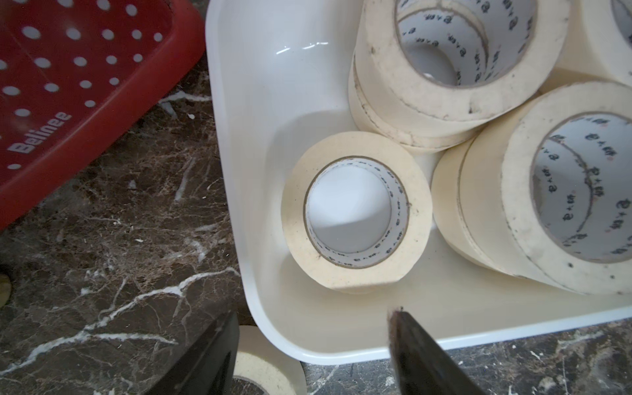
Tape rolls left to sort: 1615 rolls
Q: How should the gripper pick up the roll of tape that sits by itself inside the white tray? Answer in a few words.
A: Grip its outer sides gently, from above.
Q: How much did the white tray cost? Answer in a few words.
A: Can't tell from the photo.
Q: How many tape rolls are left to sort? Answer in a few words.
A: 1615 rolls
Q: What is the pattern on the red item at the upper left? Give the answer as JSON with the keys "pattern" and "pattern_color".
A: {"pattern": "dots", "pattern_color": "white"}
Q: Tell me by how much the single roll near [356, 212] is farther from the camera than the spot at pixel [267, 278]. Use millimetres. No need to be exact. Write numbers in words.
A: fifty-two millimetres
